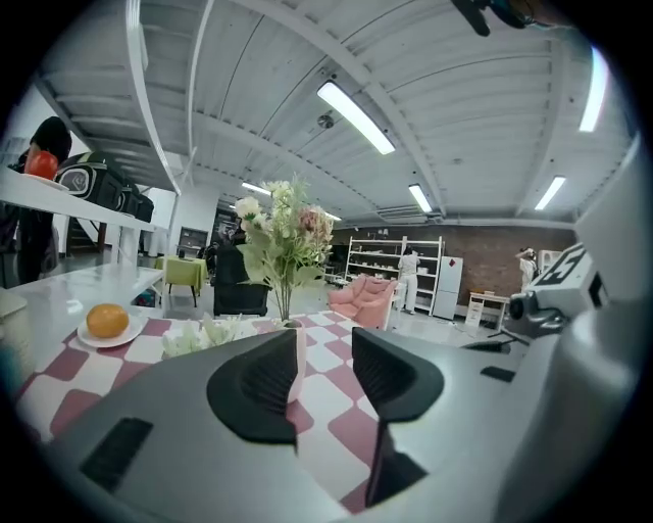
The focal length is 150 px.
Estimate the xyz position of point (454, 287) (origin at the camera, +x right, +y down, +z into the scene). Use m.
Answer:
(3.144, 0.771, 3.001)

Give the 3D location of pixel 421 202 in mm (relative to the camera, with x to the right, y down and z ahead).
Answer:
(2150, -1156, 2938)

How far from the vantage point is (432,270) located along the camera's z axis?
11.771ft

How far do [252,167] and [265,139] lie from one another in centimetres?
113.9

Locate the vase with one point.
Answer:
(299,358)

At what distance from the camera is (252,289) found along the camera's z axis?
1.286 metres

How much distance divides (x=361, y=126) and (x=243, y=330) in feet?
6.791

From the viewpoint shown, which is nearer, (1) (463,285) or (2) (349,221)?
(1) (463,285)

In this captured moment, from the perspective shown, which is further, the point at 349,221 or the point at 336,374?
the point at 349,221

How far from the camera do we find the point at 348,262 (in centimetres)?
513.0

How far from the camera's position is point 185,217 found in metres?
3.515

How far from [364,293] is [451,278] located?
275.4 cm

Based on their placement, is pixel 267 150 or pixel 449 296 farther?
pixel 449 296

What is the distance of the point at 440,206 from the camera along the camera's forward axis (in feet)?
10.431

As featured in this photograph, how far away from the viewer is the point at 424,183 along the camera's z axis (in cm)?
272.1

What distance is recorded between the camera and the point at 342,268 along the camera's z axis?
5181mm

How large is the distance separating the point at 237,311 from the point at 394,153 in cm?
306.2

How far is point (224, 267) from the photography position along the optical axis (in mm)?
1105
